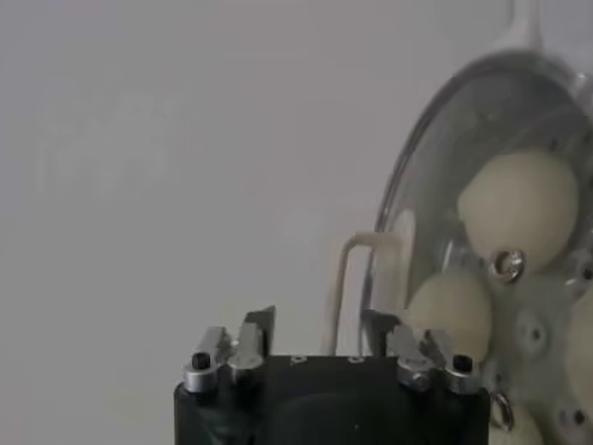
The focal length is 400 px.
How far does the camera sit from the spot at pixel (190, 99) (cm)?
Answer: 50.8
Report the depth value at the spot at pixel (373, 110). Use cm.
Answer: 56.0
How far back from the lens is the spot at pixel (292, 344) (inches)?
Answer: 20.2
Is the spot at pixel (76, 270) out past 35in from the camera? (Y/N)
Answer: N
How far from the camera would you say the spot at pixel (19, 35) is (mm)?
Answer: 510
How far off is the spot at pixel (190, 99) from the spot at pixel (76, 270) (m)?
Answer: 0.258
